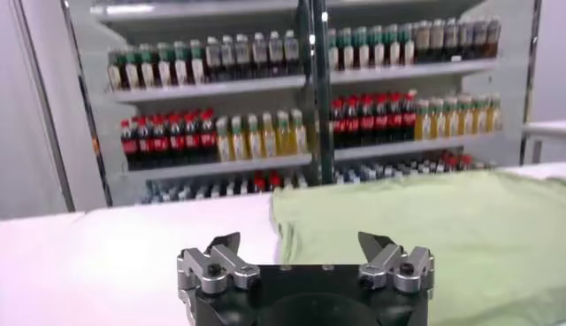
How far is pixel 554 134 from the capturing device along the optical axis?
1.144m

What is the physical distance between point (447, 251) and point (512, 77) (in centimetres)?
140.9

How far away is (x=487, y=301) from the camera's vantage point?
0.972ft

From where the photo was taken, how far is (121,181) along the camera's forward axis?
1.341 meters

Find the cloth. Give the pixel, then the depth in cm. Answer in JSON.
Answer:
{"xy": [434, 230], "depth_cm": 45.0}

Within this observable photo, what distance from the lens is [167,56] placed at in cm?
128.6

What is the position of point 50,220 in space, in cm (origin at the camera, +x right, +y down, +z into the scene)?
(-50.8, 11.4, 63.2)

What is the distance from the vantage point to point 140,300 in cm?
35.5

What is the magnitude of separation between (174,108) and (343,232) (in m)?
1.376

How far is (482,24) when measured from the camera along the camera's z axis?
4.441 ft

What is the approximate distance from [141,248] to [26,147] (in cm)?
194.9

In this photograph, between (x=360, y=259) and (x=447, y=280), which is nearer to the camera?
(x=447, y=280)

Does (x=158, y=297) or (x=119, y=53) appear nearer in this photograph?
(x=158, y=297)

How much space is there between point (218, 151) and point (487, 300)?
3.939 feet

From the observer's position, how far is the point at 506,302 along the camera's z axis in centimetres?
29.3

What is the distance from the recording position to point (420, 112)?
1396 mm

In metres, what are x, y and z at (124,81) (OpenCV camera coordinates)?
(-0.711, -0.383, 1.297)

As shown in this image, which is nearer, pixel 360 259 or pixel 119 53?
pixel 360 259
